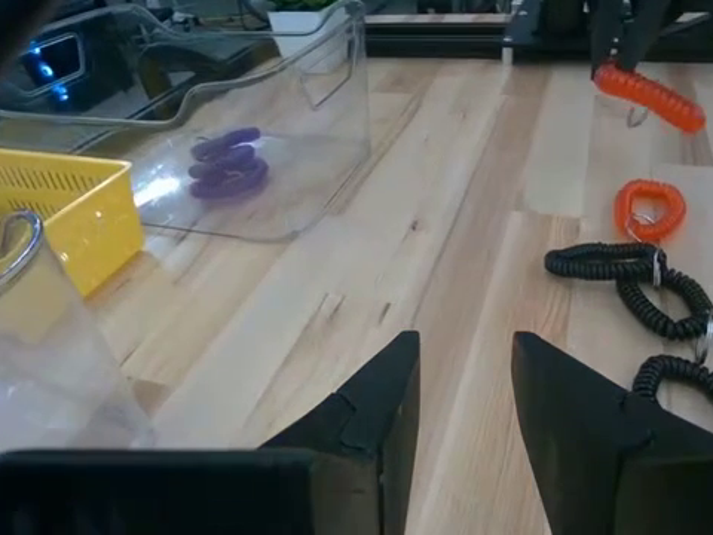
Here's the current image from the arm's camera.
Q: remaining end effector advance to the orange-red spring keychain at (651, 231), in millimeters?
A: 183 millimeters ahead.
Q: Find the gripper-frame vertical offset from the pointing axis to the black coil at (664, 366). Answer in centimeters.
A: Move 5.7 centimeters down.
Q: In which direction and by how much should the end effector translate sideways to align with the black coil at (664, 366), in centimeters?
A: Approximately 9.7 centimeters to the right.
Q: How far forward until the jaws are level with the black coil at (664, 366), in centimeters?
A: 9.1 centimeters.
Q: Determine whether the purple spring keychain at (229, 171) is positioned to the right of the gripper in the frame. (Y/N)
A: N
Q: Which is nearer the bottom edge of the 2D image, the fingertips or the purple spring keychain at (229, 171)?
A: The fingertips are closer to the bottom edge than the purple spring keychain at (229, 171).
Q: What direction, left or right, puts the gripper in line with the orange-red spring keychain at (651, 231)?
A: My answer: right.
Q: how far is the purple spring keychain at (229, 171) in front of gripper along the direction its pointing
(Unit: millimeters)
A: About 260 millimeters.
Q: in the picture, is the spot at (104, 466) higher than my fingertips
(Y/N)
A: N.
